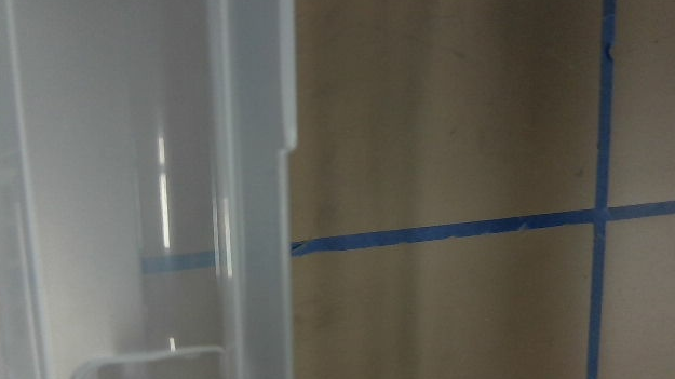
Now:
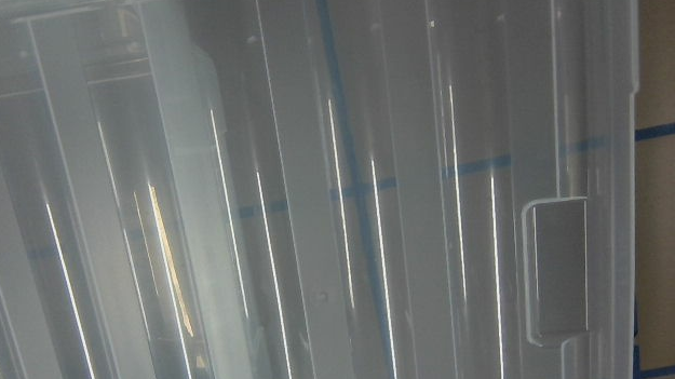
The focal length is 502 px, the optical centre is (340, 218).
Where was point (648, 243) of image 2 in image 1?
[616, 342]
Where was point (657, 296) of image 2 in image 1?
out of view
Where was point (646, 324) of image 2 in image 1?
out of view
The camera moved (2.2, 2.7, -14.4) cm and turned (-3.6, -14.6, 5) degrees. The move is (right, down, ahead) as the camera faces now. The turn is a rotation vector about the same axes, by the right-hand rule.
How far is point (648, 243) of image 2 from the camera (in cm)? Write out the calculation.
Match in image 1: (616, 342)
Lens distortion: small
Corrected for the turn = (616, 342) rotated by (3.6, 14.6, -5) degrees = (820, 296)
Shift in x = 820 - 648 = 172 px
Pixels from centre = 820 - 340 = 480 px
Depth = (focal length * move right - pixels from centre * move ahead) / shift = (502 * 2.2 - 480 * (-14.4)) / 172 = (1104.4 - (-6912)) / 172 = 8016.4 / 172 = 46.6 cm
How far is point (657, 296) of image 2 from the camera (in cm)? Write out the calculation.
Match in image 1: out of view, so can't triangulate
Depth ~ 48.1 cm
